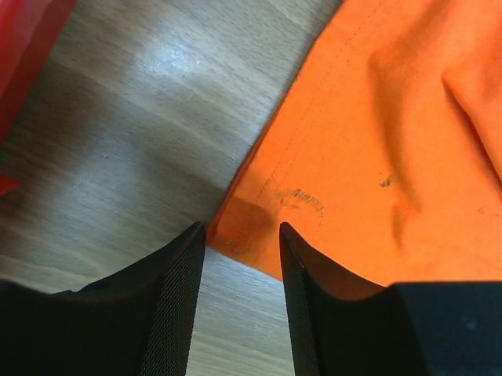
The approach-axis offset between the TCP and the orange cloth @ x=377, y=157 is 3.5 centimeters.
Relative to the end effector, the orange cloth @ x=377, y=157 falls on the right.
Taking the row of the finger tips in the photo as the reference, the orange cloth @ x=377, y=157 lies above it.
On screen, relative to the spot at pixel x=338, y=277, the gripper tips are higher.
